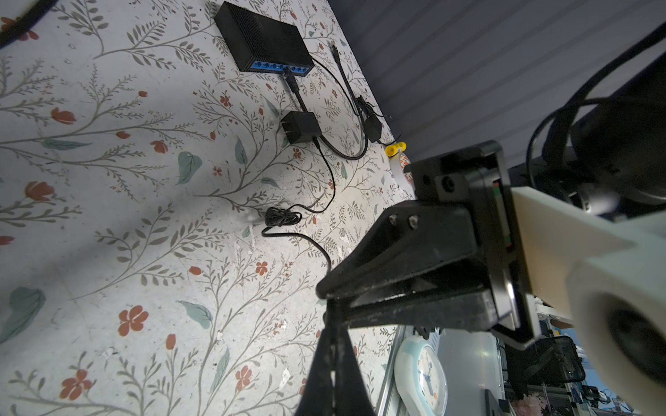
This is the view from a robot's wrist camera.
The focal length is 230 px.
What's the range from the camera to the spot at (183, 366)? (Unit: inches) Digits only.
6.7

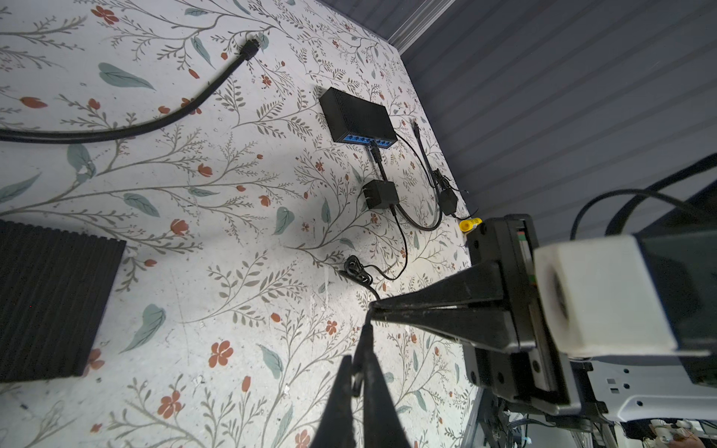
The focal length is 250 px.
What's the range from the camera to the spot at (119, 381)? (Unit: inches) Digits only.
5.7

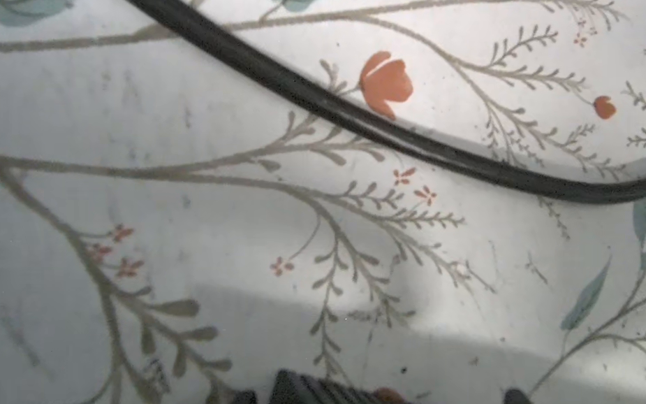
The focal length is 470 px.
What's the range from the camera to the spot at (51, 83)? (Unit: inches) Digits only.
3.8

